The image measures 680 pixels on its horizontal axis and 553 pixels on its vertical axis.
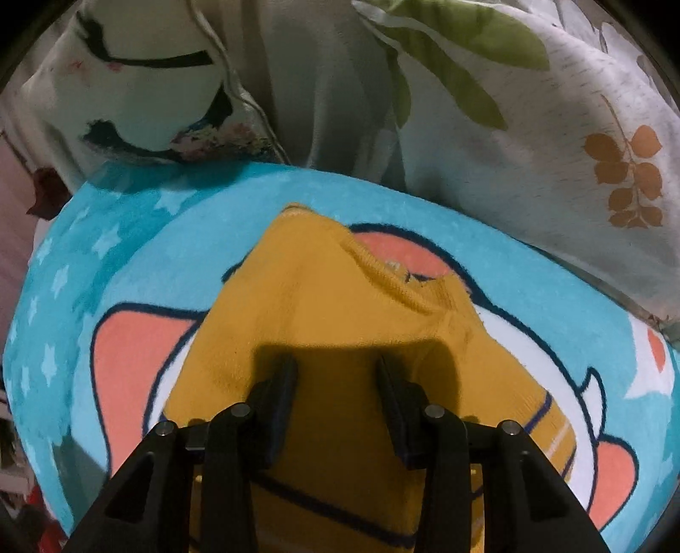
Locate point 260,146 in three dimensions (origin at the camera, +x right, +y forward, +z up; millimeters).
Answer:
(-82, 245, 158)

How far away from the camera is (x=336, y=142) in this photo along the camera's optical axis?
24.1 cm

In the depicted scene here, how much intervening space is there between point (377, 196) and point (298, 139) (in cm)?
13.4

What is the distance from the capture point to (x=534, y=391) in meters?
0.094

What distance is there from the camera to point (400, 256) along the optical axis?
0.173 m

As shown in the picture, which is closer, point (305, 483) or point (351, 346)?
point (305, 483)

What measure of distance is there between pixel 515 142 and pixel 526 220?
6.9cm

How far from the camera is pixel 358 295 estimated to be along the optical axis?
12.0 centimetres

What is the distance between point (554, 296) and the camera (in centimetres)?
14.9

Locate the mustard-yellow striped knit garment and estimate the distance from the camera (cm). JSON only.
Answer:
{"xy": [340, 306], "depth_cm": 11.8}

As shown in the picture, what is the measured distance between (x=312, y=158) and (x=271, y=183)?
3.57 inches

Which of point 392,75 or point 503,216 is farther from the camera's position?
point 503,216

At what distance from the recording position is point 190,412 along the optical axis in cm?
8.7

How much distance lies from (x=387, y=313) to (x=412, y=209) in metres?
0.110

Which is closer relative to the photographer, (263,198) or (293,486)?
(293,486)

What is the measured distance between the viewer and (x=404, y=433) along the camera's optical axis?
71mm

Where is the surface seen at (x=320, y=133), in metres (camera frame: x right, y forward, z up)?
(-0.016, 0.236, 0.165)

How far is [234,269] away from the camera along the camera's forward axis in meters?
0.177
